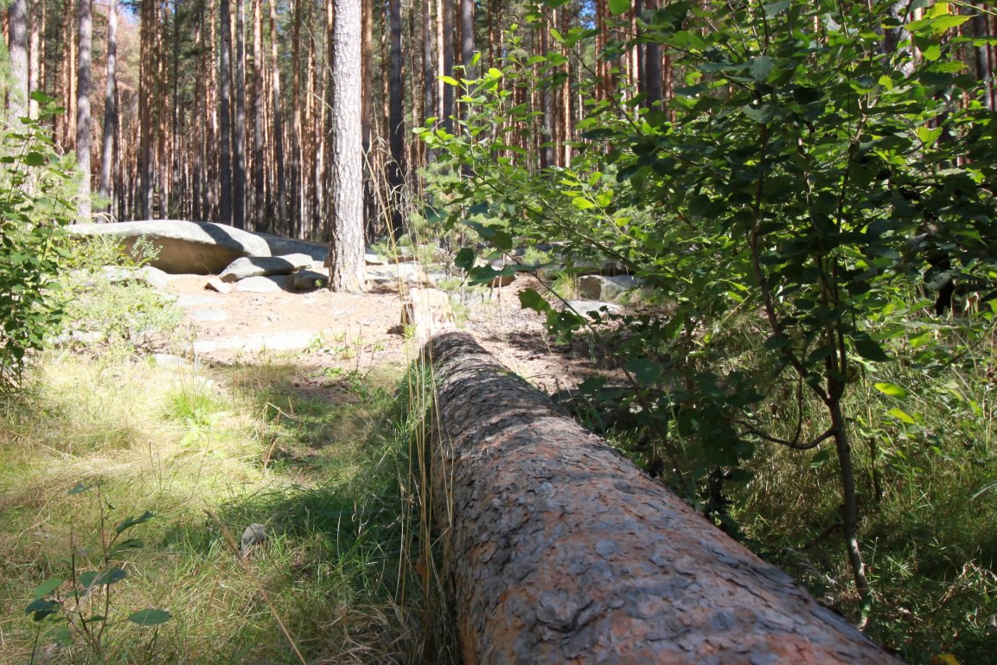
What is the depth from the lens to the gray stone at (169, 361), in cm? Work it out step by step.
Edge pixels: (151, 357), (193, 364)
Physical size across the line of sight ≈ 33.1 cm
Size in the image = √((193 − 151)² + (364 − 357)²) = 43 px
Focal length ≈ 720 px
Distance = focal length × physical size / size in the image = 720 × 33.1 / 43 = 554.2 cm
